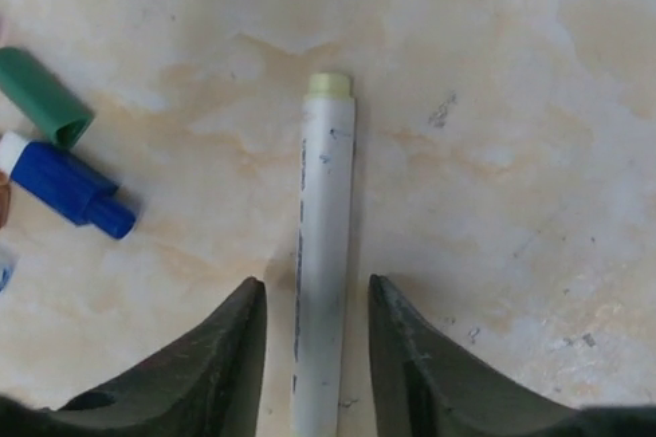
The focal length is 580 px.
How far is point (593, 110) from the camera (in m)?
0.141
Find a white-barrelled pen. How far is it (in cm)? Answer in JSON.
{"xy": [330, 106], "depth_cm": 14.4}
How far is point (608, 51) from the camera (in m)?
0.139
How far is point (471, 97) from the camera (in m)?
0.145
